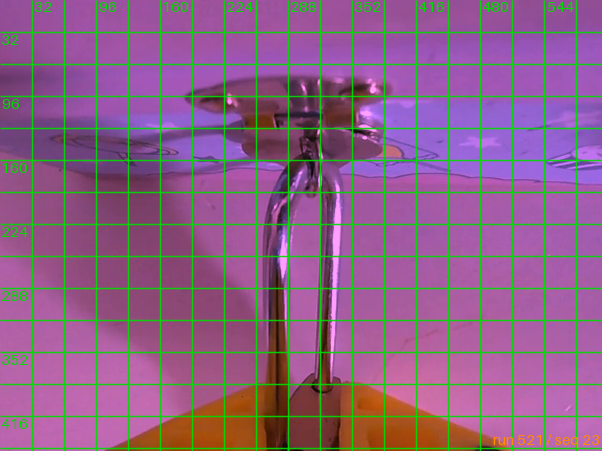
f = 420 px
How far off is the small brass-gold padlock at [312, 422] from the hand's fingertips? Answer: I estimate 11 mm.
